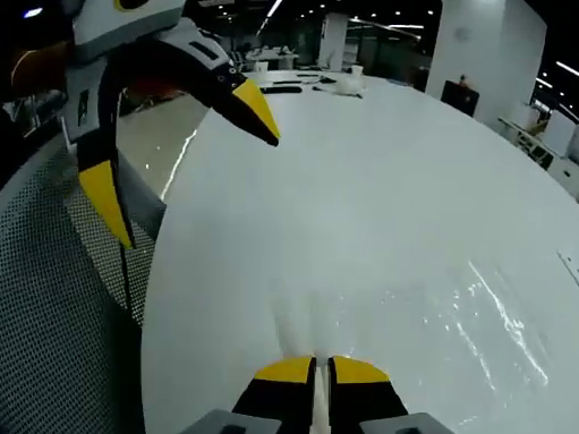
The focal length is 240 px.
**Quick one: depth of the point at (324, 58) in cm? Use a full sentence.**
The point at (324, 58) lies at roughly 429.4 centimetres from the camera.

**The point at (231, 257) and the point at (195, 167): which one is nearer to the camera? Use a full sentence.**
Of the two, the point at (231, 257) and the point at (195, 167), the one nearest the camera is the point at (231, 257).

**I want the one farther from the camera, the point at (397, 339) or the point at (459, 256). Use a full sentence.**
Comparing how far the point at (397, 339) and the point at (459, 256) are from the camera, the farther is the point at (459, 256).

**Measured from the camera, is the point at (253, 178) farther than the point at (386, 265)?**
yes

